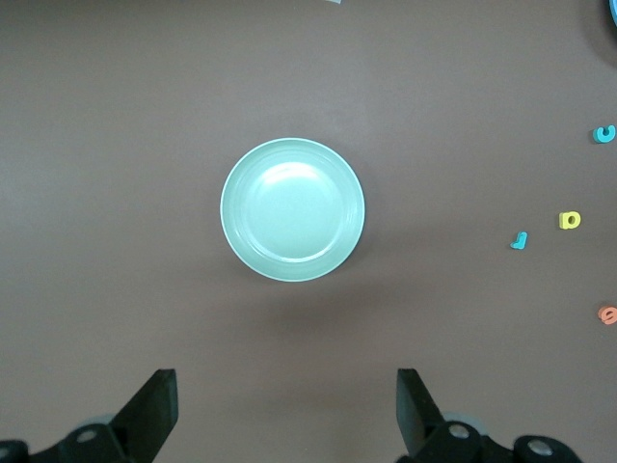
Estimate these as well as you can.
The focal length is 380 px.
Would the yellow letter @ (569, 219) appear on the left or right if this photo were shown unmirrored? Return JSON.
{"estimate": "right"}
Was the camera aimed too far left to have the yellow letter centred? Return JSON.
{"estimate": "yes"}
